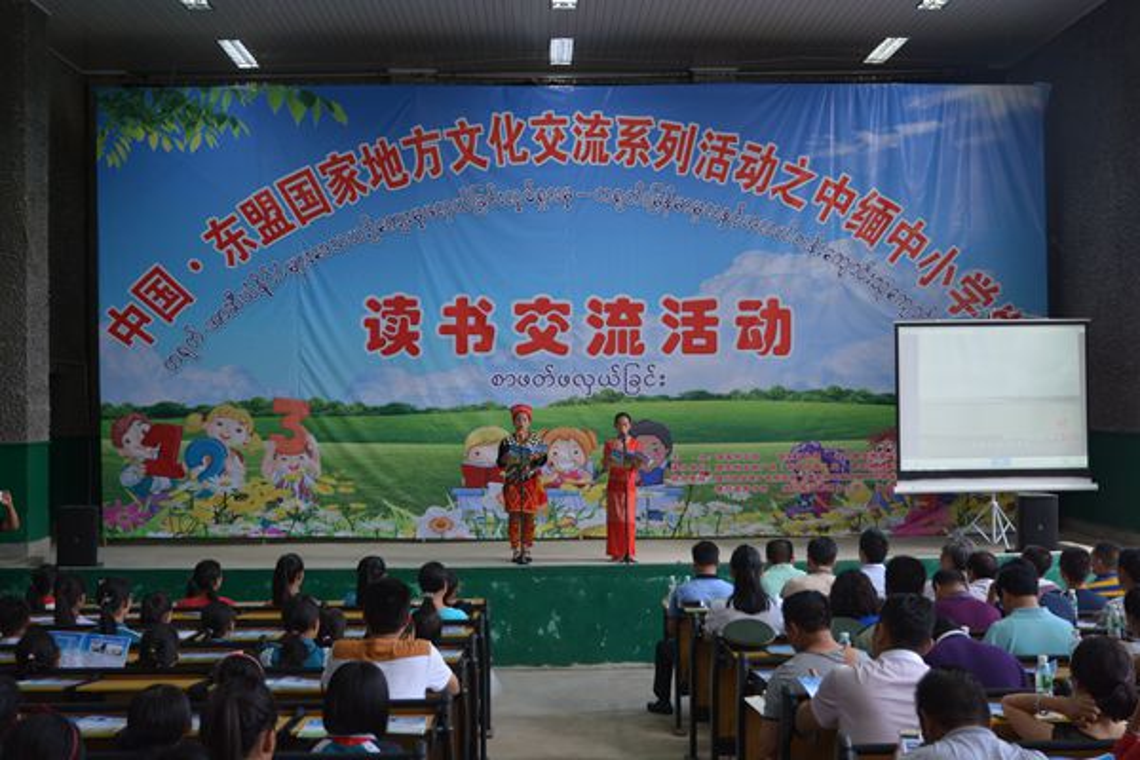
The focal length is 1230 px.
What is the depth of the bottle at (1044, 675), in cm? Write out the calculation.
Endpoints: (1046, 655), (1042, 694)
Physical size ≈ 14.4 cm
Apparent size = √((1046 - 1042)² + (694 - 655)²) = 39 px
Distance from the camera = focal length · physical size / apparent size = 1230 · 14.4 / 39 = 454.2 cm
